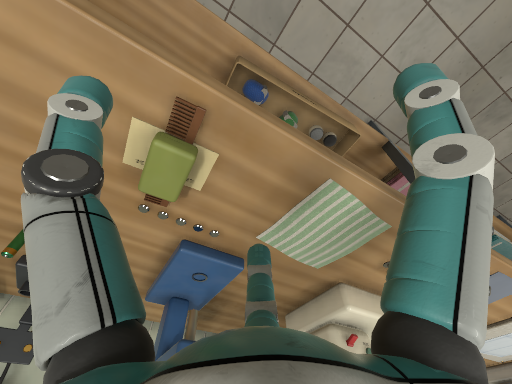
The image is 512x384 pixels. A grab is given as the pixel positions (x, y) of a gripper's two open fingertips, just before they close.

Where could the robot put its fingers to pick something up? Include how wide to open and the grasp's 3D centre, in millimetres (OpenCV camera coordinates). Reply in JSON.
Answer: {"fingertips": [[144, 136], [204, 162]], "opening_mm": 70, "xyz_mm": [-93, -48, 275]}

